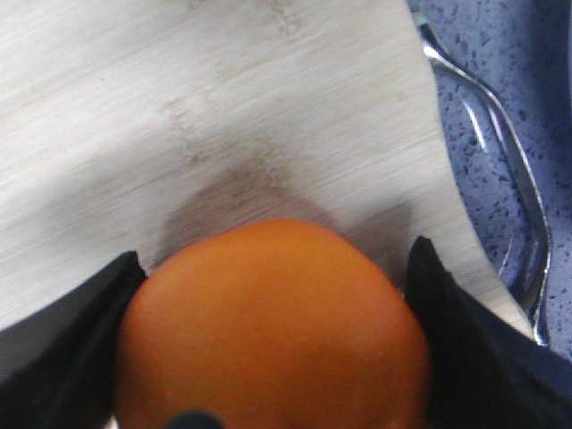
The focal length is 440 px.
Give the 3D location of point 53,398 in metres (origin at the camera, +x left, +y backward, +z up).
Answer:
(0.038, -0.072, -0.033)

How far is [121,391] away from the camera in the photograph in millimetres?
86

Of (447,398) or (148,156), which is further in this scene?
(148,156)

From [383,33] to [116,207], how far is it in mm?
89

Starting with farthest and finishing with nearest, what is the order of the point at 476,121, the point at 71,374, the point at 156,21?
the point at 476,121, the point at 156,21, the point at 71,374

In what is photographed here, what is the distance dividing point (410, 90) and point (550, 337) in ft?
0.343

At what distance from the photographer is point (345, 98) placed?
123 mm

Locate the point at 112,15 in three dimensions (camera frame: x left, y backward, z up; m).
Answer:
(0.046, -0.117, 0.047)

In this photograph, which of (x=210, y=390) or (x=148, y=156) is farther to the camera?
(x=148, y=156)

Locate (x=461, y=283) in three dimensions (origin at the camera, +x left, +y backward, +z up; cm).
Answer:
(-5.3, -13.4, -2.7)

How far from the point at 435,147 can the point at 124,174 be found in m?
0.089

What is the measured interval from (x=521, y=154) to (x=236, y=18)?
0.099 m

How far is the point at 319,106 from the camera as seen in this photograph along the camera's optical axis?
0.403 feet

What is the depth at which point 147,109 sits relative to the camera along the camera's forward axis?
0.121 meters

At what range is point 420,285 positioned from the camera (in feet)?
0.355

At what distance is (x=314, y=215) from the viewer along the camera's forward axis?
0.128 metres

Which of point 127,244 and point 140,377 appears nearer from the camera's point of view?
point 140,377

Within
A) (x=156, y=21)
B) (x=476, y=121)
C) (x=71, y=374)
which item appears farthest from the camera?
(x=476, y=121)

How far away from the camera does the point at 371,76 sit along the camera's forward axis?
0.122m

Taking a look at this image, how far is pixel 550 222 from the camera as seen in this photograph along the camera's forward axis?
0.148 m

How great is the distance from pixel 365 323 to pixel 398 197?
5.2 cm

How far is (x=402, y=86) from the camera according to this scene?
4.83 inches
